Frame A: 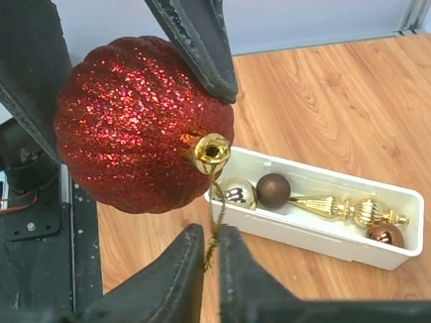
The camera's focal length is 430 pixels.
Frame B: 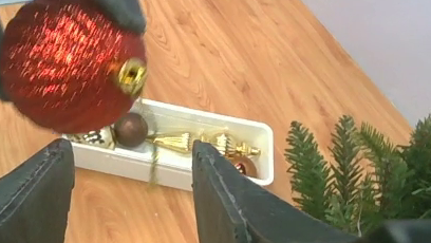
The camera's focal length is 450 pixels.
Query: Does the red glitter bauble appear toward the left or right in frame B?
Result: left
